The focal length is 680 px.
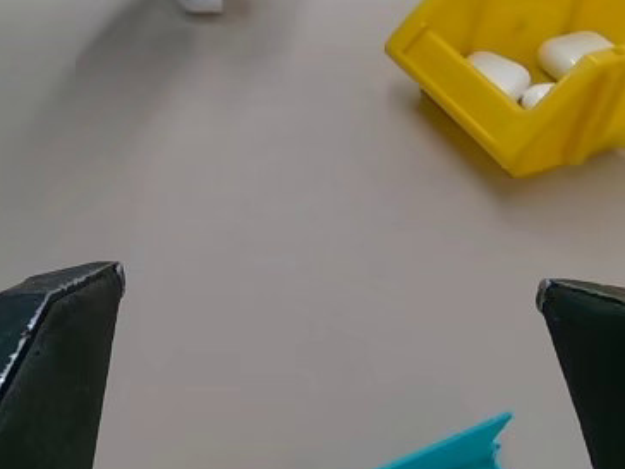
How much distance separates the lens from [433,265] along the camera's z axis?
1.069ft

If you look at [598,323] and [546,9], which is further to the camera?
[546,9]

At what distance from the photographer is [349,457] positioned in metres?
0.247

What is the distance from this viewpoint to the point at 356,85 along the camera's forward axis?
0.432 m

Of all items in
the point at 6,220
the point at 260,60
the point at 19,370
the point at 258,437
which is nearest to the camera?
the point at 19,370

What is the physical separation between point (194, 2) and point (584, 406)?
44.1 centimetres

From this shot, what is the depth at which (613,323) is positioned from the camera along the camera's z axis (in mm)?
84

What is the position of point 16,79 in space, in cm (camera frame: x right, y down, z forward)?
(-17.8, -9.2, 40.4)

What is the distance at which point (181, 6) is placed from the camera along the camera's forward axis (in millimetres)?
486

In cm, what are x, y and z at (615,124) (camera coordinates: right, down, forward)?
(16.8, -6.1, 38.7)

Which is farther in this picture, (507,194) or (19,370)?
(507,194)

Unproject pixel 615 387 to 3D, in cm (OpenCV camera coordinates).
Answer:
(3.6, 1.9, 8.3)

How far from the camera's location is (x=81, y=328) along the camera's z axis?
3.15 inches

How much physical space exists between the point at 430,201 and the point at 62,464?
0.991ft

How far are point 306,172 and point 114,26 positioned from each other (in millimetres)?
192

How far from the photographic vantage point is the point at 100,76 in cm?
41.6

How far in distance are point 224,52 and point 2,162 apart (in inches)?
6.45

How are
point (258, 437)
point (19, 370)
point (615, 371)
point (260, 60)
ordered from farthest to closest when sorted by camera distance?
1. point (260, 60)
2. point (258, 437)
3. point (615, 371)
4. point (19, 370)

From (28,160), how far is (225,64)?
144mm

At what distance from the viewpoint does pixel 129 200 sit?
13.34 inches

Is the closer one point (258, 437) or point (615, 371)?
point (615, 371)

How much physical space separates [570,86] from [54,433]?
12.85 inches

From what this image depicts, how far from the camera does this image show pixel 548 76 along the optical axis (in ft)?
1.546
